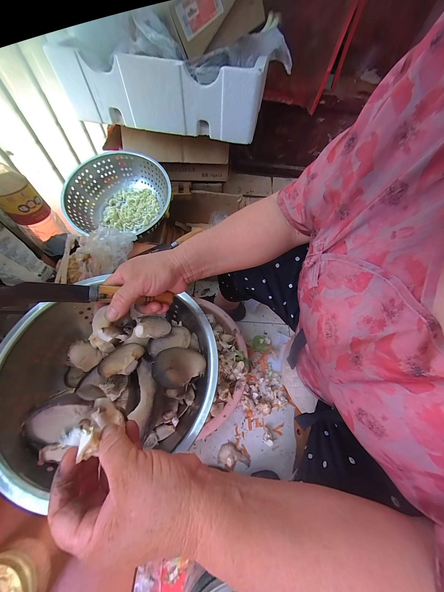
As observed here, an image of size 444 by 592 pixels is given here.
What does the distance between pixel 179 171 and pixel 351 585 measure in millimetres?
982

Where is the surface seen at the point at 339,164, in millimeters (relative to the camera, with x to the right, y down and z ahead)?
(125, -140, 210)

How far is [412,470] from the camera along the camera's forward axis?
0.17 meters

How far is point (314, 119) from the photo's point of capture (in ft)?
3.33

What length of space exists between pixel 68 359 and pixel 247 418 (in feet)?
1.77

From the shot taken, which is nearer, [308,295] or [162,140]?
[308,295]

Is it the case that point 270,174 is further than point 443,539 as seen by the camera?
Yes

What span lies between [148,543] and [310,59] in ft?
4.64

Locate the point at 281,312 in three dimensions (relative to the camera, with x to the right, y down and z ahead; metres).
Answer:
(0.140, 0.038, 0.462)

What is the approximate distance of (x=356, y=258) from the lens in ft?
0.67

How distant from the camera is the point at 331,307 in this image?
0.23 meters

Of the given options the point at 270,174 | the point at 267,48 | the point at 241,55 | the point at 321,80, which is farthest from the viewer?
the point at 270,174

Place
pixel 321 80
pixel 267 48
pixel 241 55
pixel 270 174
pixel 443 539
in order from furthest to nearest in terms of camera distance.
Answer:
pixel 270 174 > pixel 321 80 > pixel 267 48 > pixel 241 55 > pixel 443 539

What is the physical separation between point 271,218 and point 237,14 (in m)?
0.61

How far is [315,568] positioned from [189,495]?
0.10 m

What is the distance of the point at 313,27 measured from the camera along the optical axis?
0.74m

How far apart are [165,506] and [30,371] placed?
384mm

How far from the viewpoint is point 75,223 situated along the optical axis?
0.62 metres

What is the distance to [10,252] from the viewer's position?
1.425ft

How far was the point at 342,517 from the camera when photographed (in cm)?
16.7

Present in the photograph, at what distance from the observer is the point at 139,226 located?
0.70 meters

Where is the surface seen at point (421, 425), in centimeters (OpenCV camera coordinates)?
(15.9, 10.3, 15.8)
